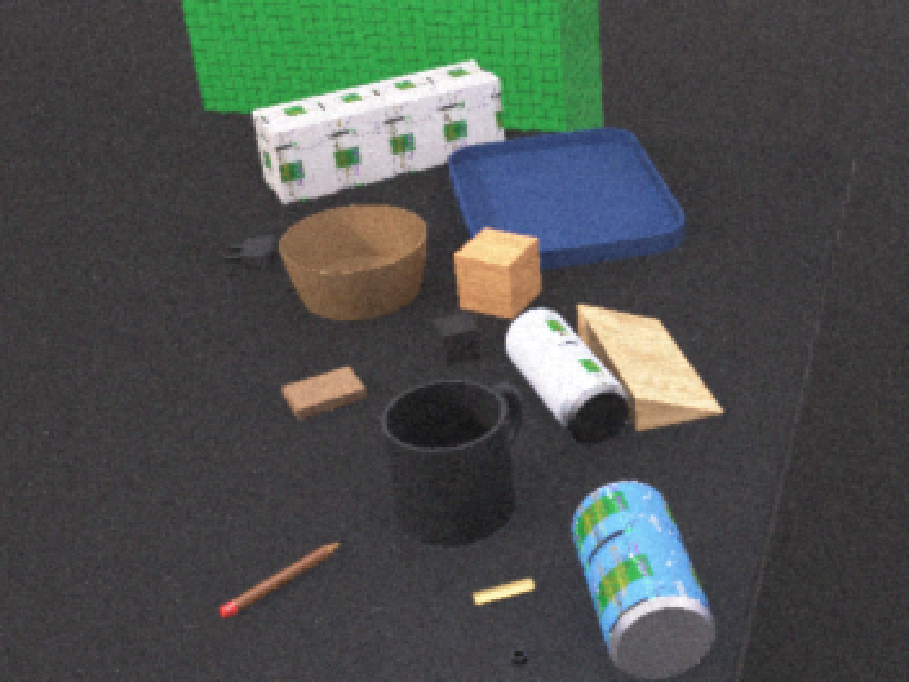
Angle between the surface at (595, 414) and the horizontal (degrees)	89
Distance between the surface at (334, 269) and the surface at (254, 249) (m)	0.086
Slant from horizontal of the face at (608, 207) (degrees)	0
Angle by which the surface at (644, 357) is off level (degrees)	24
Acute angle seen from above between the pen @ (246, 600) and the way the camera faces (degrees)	53
